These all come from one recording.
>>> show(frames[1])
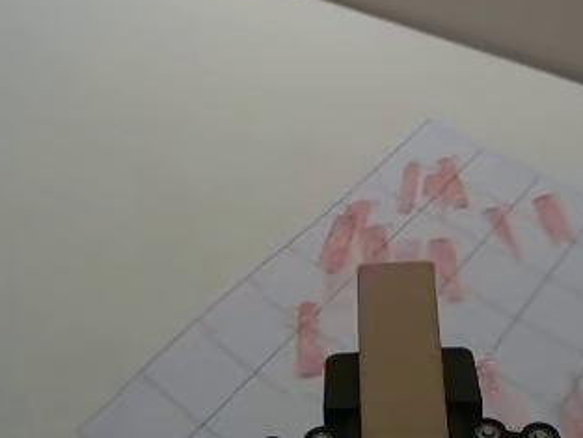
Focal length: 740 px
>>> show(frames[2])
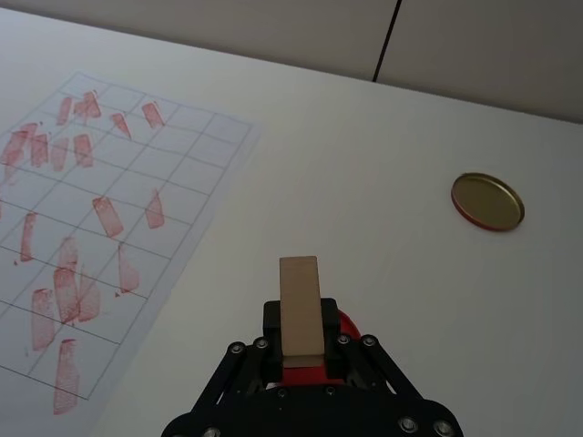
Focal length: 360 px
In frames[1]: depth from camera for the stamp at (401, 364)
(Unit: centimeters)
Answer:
Roughly 15.8 cm
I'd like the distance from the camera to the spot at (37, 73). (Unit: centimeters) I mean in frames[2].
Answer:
Roughly 35.5 cm
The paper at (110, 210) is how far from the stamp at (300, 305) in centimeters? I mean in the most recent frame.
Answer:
Roughly 19.5 cm
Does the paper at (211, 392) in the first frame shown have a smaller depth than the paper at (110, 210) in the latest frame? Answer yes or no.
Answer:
No
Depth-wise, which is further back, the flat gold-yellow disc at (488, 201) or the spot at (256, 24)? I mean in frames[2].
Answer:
The spot at (256, 24)
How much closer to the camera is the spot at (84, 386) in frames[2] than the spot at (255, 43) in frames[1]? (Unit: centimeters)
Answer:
27.0 cm
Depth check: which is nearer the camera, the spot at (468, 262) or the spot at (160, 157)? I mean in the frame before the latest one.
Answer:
The spot at (468, 262)
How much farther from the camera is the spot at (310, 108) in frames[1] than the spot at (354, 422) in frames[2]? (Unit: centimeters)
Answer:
33.1 cm
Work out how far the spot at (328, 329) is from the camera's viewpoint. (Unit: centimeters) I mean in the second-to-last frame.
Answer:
Roughly 33.7 cm
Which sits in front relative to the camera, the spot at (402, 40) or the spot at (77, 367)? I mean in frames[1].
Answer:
The spot at (77, 367)
